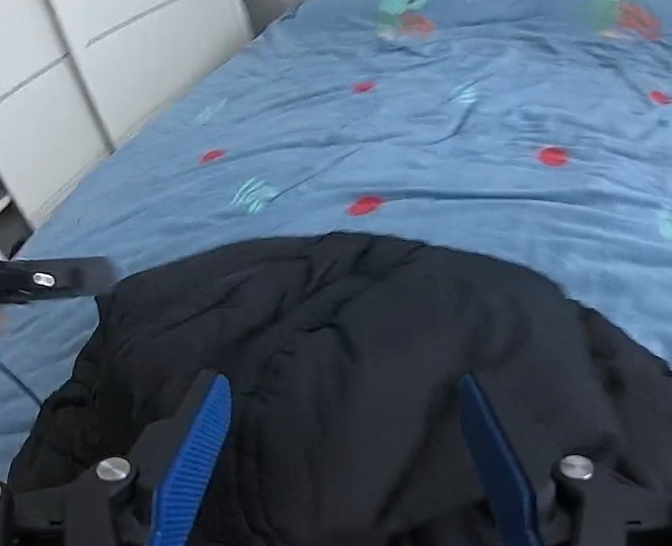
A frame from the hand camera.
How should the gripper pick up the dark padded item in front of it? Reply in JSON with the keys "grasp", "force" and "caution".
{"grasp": "pinch a raised fold of the fabric between the two fingers", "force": "gentle but firm enough that the fabric does not slip", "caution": "lift slowly and avoid catching the bedding underneath"}
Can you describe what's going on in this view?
A black, puffy garment lies in a heap on a blue bedspread patterned with red dots and pale green marks. Two gripper fingers with blue pads reach in from the bottom, over the garment. White panels stand beside the bed at the upper left.
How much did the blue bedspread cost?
The photo doesn't show what the bedspread cost, so I can't tell.
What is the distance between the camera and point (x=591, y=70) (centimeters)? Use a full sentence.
Point (x=591, y=70) lies at roughly 67.5 cm from the camera.
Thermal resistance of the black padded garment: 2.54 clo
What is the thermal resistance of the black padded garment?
Its thermal resistance is 2.54 clo.
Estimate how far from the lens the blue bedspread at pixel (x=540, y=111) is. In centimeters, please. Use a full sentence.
In this image, the depth of the blue bedspread at pixel (x=540, y=111) is roughly 60.8 cm.
